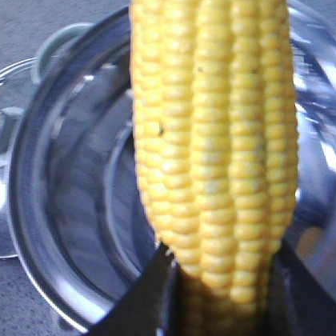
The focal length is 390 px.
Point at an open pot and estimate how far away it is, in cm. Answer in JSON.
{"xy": [83, 172], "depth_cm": 30.1}
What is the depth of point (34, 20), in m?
0.521
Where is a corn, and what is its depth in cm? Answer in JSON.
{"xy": [213, 133], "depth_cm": 8.9}
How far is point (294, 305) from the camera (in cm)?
7.6
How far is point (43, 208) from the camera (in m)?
0.258
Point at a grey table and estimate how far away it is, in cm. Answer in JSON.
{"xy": [3, 20], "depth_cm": 53.6}
